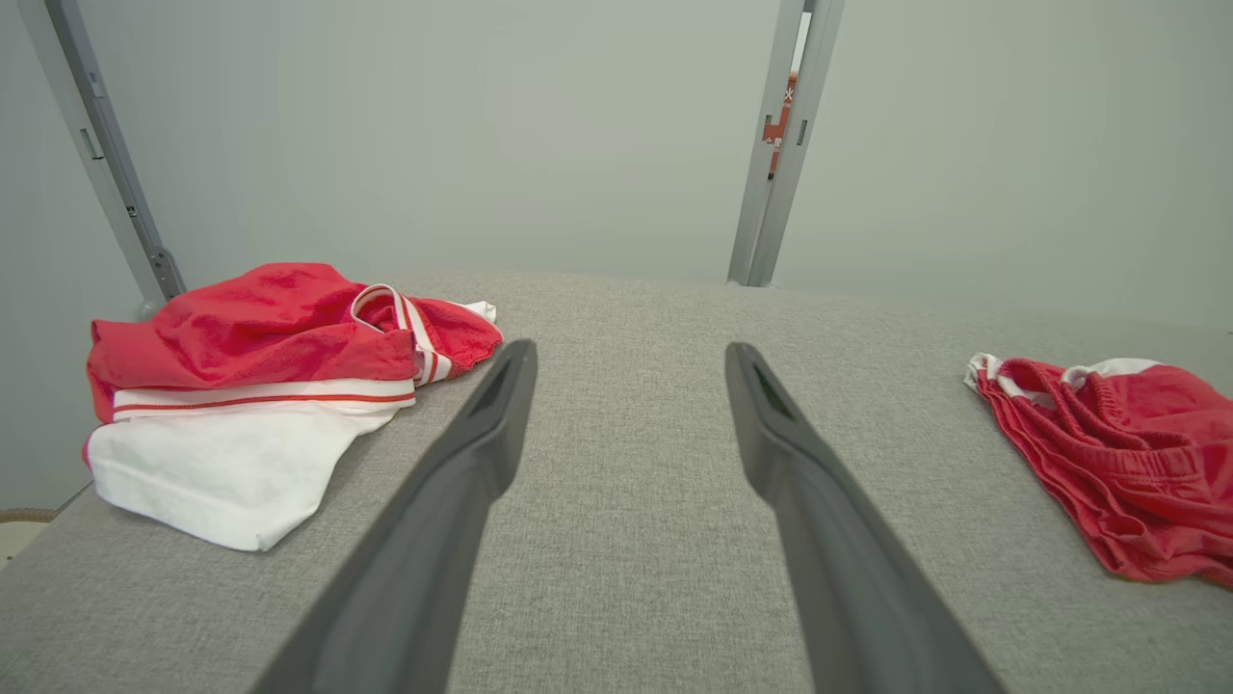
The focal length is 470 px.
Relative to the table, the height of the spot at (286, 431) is 0.8 in.
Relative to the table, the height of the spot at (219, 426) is 0.9 in.
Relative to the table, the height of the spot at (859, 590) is 5.7 in.
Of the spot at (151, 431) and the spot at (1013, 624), the spot at (151, 431) is higher.
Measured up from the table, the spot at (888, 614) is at 5.8 in.
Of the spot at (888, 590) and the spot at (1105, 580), the spot at (1105, 580) is lower.
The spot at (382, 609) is 5.5 in above the table.
